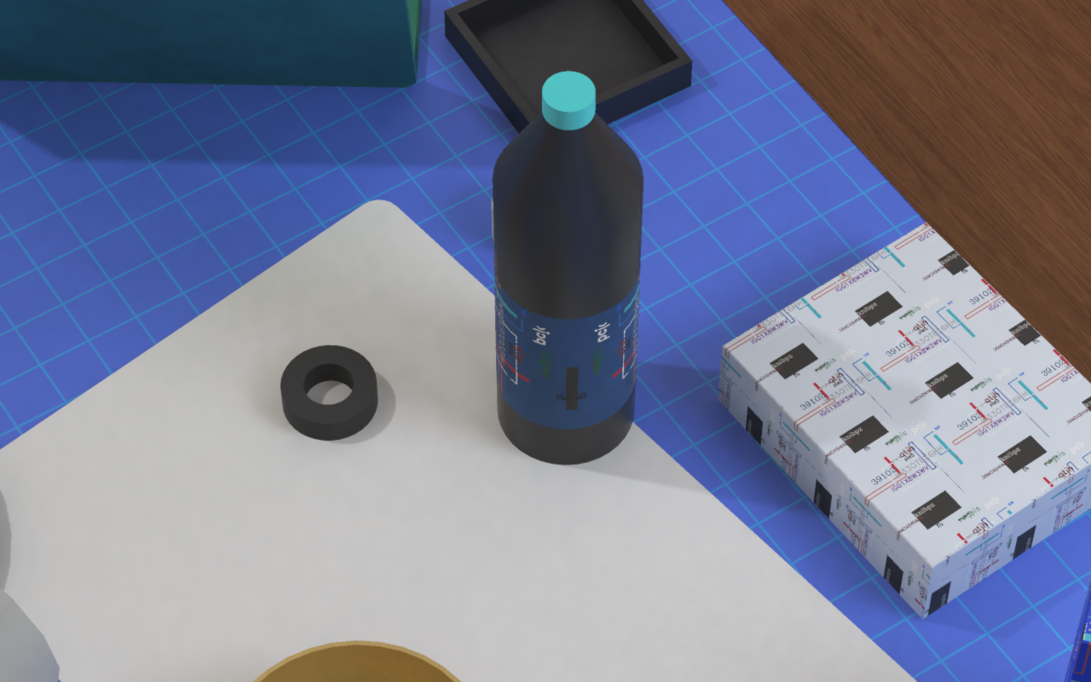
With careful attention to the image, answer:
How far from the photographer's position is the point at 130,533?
2.01 m

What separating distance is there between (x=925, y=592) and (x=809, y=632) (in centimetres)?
7.5

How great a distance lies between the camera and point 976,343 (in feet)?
6.63

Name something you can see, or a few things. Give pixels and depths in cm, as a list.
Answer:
- box [918,417]: 198.8 cm
- bottle [567,279]: 188.1 cm

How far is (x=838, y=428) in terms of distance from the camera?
6.506 ft

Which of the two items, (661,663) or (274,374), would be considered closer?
(661,663)

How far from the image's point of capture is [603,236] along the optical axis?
1.86m

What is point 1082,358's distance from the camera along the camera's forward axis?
2.91m

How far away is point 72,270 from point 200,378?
0.13 meters

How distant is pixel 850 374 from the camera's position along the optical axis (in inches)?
79.01

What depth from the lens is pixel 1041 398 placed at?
1996mm

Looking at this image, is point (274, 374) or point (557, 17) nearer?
point (274, 374)

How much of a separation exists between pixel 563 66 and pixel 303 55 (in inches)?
7.32

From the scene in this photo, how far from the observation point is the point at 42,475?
2.03 meters

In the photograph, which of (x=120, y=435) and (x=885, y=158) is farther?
(x=885, y=158)

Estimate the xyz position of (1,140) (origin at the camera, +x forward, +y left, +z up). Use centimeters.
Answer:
(219.6, 37.0, 13.7)

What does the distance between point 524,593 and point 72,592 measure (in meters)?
0.28

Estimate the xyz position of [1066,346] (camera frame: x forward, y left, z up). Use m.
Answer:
(2.917, -0.471, -0.005)
